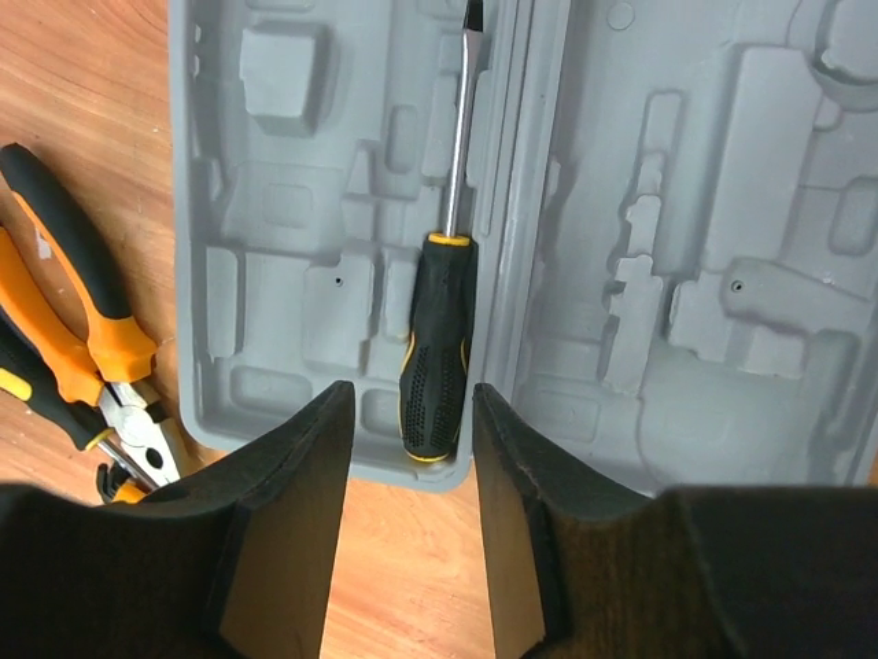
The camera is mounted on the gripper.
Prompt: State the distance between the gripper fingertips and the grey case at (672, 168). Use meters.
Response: 0.111 meters

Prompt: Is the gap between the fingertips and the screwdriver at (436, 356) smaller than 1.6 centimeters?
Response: nope

